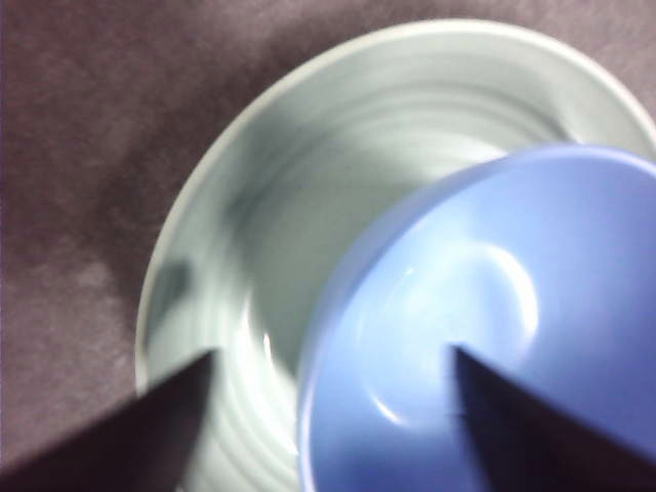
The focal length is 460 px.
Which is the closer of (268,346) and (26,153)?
(26,153)

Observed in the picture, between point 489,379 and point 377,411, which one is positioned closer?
point 489,379

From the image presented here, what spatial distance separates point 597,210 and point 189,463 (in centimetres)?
13.2

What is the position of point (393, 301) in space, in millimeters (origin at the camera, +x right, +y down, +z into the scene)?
(21, 20, 172)

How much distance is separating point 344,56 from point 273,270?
7.1cm

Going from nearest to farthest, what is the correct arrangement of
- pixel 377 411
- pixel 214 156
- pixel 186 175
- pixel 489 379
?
pixel 489 379, pixel 214 156, pixel 186 175, pixel 377 411

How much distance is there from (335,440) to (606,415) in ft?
0.316

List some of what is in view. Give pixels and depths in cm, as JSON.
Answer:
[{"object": "bowl", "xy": [493, 338], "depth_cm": 18.2}, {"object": "plate", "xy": [267, 204], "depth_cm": 15.1}]

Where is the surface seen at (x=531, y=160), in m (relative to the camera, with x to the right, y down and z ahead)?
(0.047, -0.021, 0.112)

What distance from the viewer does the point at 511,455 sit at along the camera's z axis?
0.084 metres

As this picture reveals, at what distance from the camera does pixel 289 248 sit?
0.522ft

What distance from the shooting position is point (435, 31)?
13.7 centimetres

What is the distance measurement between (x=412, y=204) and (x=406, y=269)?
0.053 metres

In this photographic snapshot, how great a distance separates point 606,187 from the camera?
0.131 m

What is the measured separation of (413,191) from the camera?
0.542 ft

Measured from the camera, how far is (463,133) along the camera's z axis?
6.47 inches

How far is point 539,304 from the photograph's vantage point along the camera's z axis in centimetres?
17.7

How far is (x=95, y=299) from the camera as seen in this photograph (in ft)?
0.498
